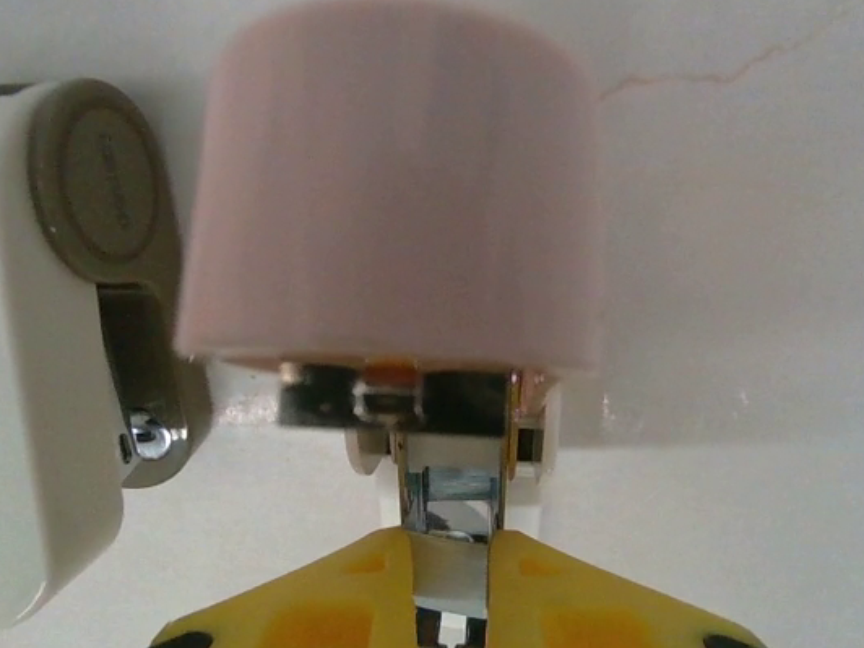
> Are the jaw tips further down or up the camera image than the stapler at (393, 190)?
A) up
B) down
B) down
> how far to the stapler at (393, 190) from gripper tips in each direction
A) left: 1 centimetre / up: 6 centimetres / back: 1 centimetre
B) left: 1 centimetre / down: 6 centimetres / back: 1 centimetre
A) left: 1 centimetre / up: 6 centimetres / back: 1 centimetre
